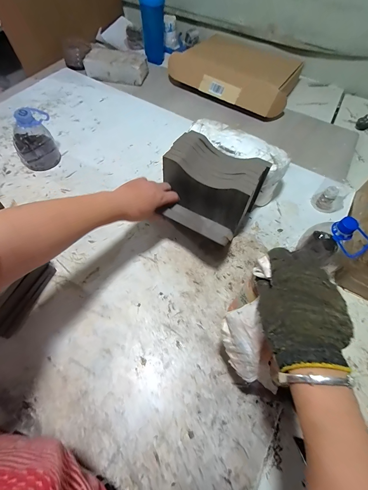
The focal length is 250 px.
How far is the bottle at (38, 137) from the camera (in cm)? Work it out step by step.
Opposite edges: (24, 107), (43, 171)
Actual size ≈ 16.8 cm
Size in the image = √((43 − 24)² + (171 − 107)²) = 67 px
Distance from the camera = focal length × actual size / size in the image = 250 × 16.8 / 67 = 62.7 cm
